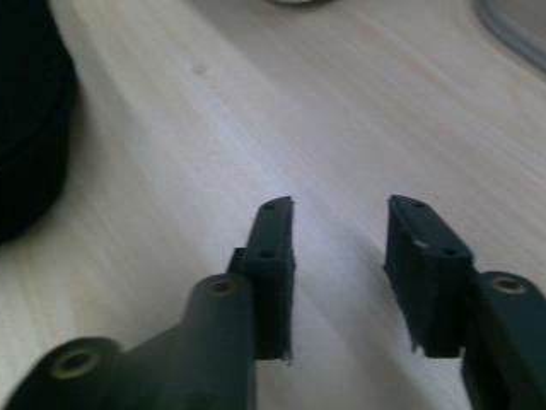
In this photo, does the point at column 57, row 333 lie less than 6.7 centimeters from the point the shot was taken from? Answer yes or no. no
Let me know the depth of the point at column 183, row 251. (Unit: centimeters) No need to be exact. 12 centimeters
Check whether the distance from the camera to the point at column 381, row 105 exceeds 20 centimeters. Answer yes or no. no
